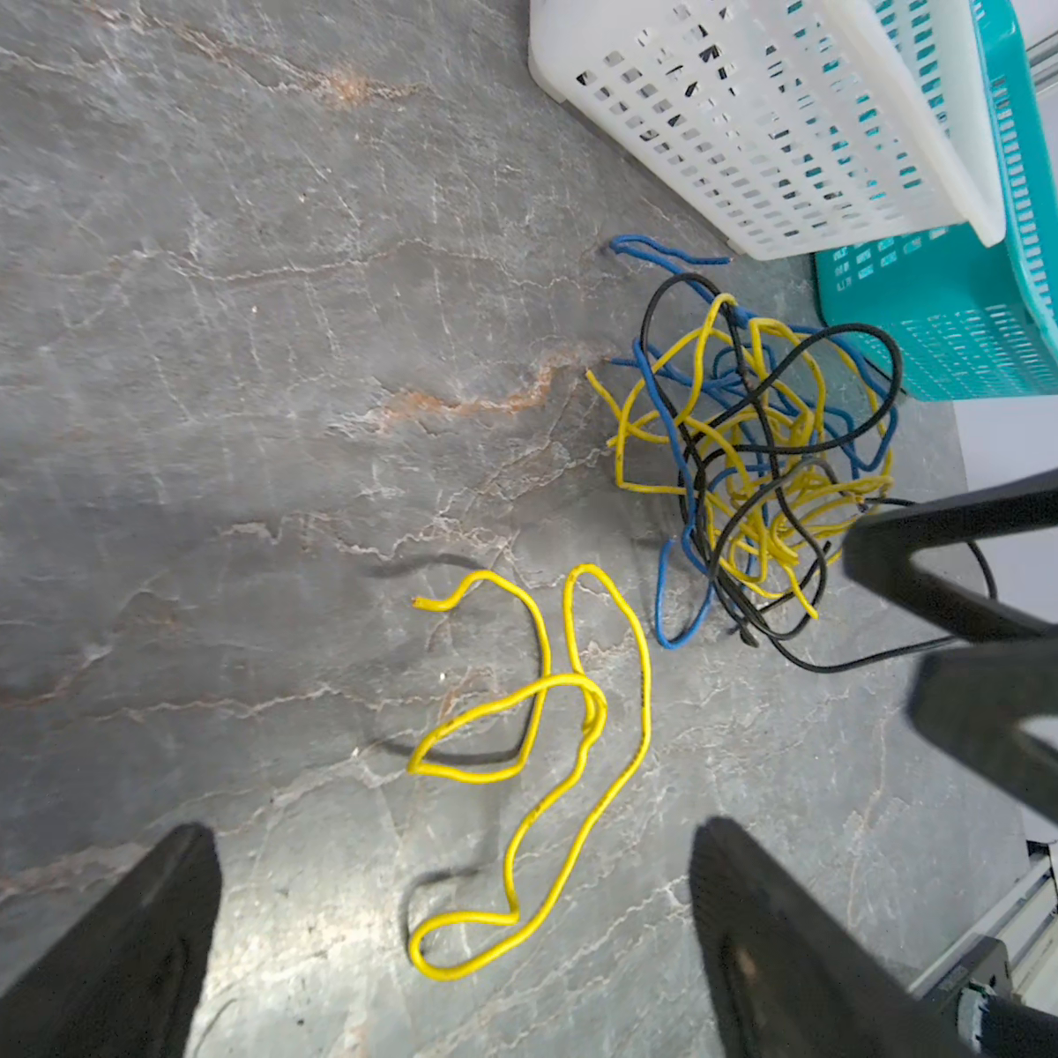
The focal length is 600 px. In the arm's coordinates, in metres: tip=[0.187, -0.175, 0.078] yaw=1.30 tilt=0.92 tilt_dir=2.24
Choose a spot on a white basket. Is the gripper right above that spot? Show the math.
White basket: at (806, 115)
Going straight down, the gripper lands at: (269, 798)
Gap right in the image ≈ 0.168 m
Gap up in the image ≈ 0.225 m
Image right, in the arm's axes = (cos(yaw), sin(yaw)) = (cos(1.30), sin(1.30)) = (0.267, 0.964)
Image up, in the arm's axes = (-sin(yaw), cos(yaw)) = (-0.964, 0.267)
Move = gap right × image right + gap up × image up = 0.168 × (0.267, 0.964) + 0.225 × (-0.964, 0.267) = (-0.172, 0.222) m
Target = tip + move = (0.187, -0.175) + (-0.172, 0.222) = (0.015, 0.047) m
Length of the move = √((-0.172)² + 0.222²) = 0.281 m
Lined up (within 0.02 m)? 0.281 ≥ 0.02, so no
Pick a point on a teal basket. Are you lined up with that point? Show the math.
Teal basket: at (982, 317)
Going straight down, the gripper lands at: (269, 798)
Gap right in the image ≈ 0.383 m
Gap up in the image ≈ 0.216 m
Image right, in the arm's axes = (cos(yaw), sin(yaw)) = (cos(1.30), sin(1.30)) = (0.267, 0.964)
Image up, in the arm's axes = (-sin(yaw), cos(yaw)) = (-0.964, 0.267)
Move = gap right × image right + gap up × image up = 0.383 × (0.267, 0.964) + 0.216 × (-0.964, 0.267) = (-0.106, 0.427) m
Target = tip + move = (0.187, -0.175) + (-0.106, 0.427) = (0.081, 0.252) m
Length of the move = √((-0.106)² + 0.427²) = 0.440 m
Lined up (within 0.02 m)? 0.440 ≥ 0.02, so no
